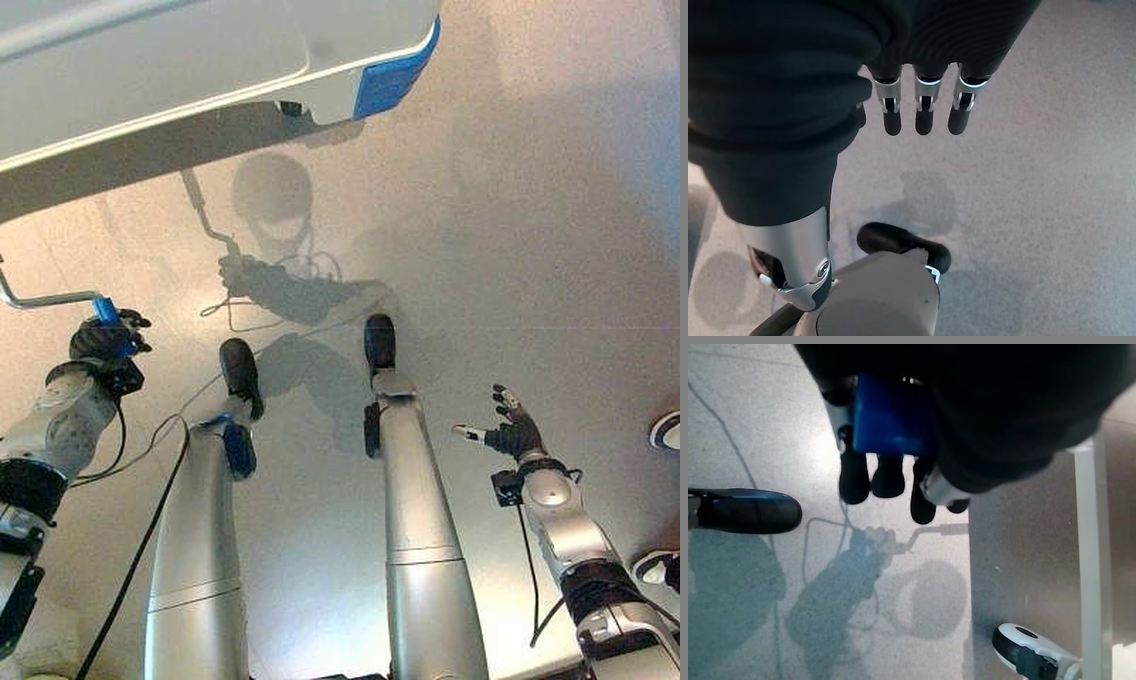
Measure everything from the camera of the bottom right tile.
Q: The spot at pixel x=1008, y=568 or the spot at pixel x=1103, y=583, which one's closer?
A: Weighing the spot at pixel x=1103, y=583 against the spot at pixel x=1008, y=568 for camera distance, the nearer is the spot at pixel x=1103, y=583.
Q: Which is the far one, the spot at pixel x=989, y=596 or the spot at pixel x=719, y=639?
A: Depth comparison of the spot at pixel x=989, y=596 and the spot at pixel x=719, y=639: the farther is the spot at pixel x=989, y=596.
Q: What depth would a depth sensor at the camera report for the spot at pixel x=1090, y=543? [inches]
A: The depth of the spot at pixel x=1090, y=543 is 13.2 inches.
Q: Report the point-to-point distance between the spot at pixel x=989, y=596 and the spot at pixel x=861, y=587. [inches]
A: From the spot at pixel x=989, y=596 to the spot at pixel x=861, y=587 it is 10.8 inches.
